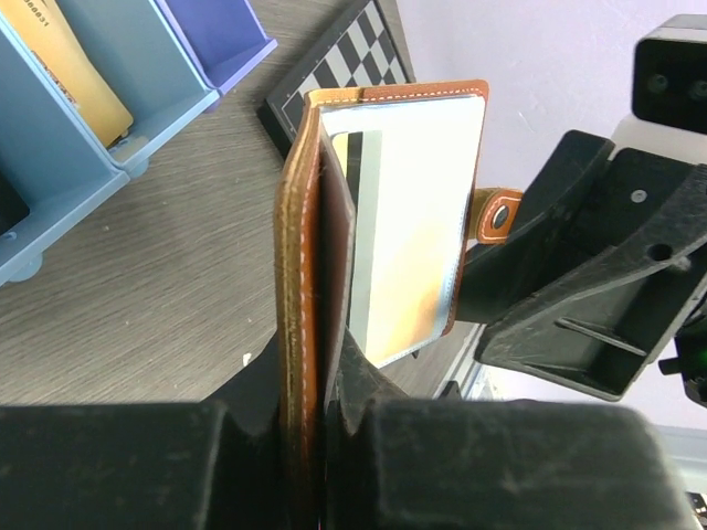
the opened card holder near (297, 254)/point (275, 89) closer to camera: the opened card holder near (297, 254)
